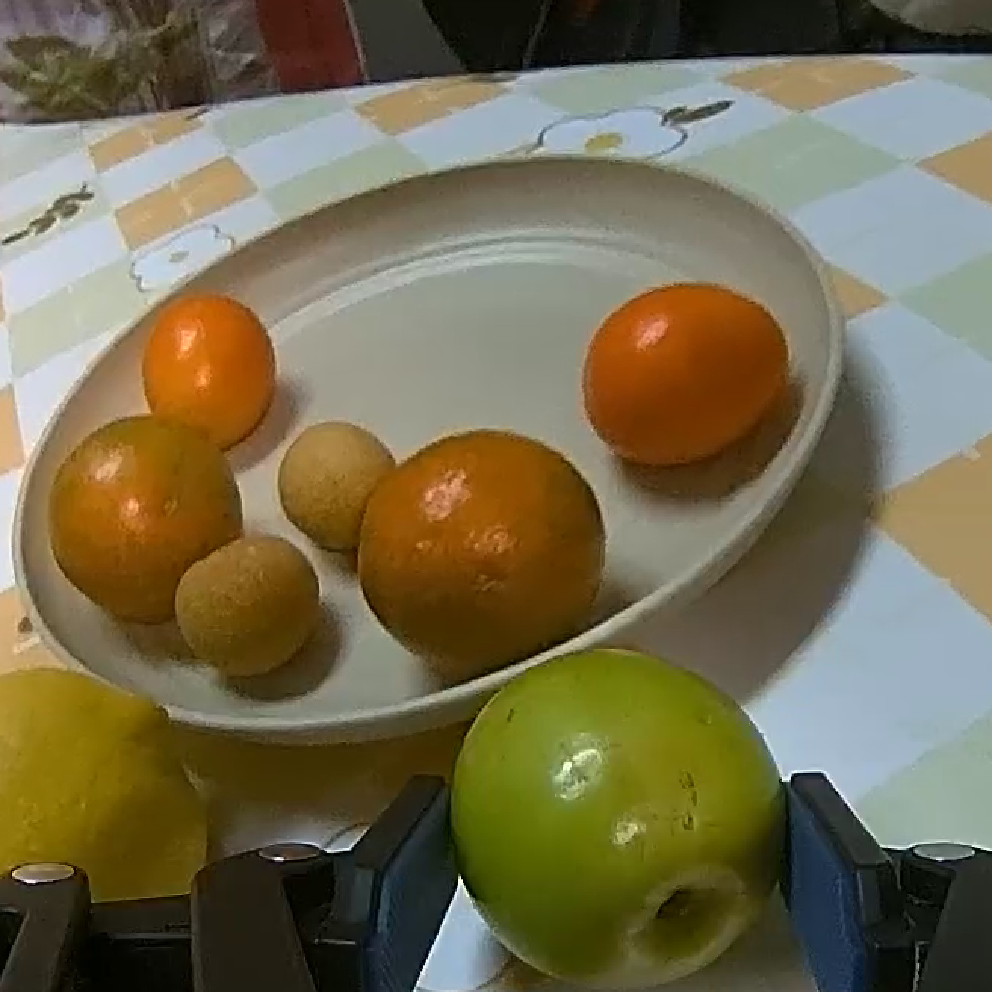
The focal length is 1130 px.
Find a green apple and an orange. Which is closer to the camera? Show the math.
Green apple: pixel (614, 794), depth: about 12.7 cm
Orange: pixel (682, 365), depth: about 22.4 cm
Compare the depths: 12.7 < 22.4
Closer to the camera: green apple
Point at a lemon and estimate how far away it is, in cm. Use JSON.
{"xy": [44, 761], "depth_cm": 15.9}
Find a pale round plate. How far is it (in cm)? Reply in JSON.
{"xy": [439, 303], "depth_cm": 30.6}
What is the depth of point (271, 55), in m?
1.06
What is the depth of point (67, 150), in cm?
51.0
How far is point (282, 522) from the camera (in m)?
0.26
